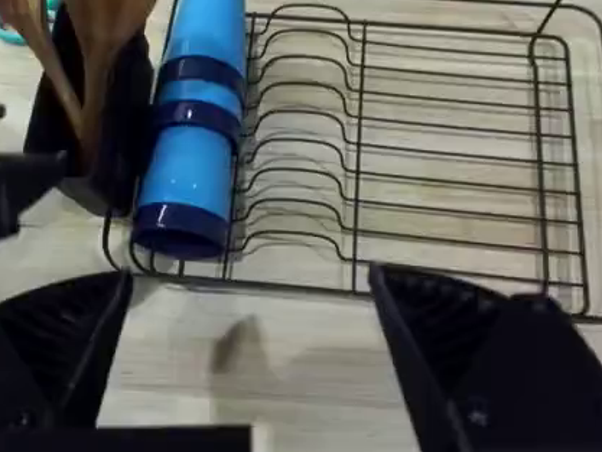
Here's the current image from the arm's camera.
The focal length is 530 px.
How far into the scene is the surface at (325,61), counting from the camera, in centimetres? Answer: 53.1
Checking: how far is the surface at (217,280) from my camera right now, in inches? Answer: 17.7
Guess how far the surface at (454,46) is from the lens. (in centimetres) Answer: 54.6
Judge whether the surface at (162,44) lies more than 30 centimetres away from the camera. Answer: Yes
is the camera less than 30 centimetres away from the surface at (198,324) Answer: No
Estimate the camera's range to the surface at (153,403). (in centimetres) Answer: 42.5
